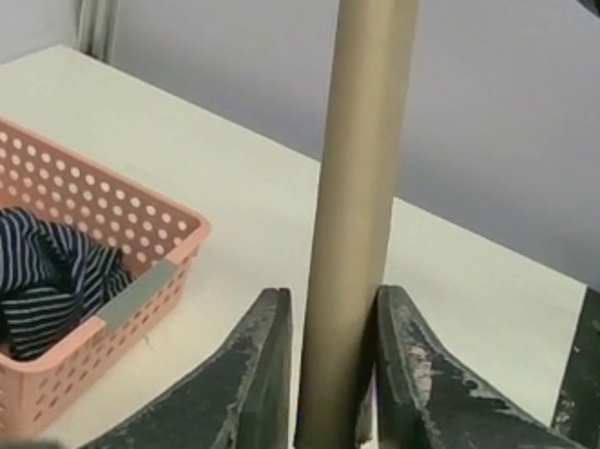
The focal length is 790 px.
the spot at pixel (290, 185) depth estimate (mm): 849
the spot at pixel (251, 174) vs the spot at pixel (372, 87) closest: spot at pixel (372, 87)
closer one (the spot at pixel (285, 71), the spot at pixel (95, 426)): spot at pixel (95, 426)
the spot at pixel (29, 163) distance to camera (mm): 668
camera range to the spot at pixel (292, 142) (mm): 984
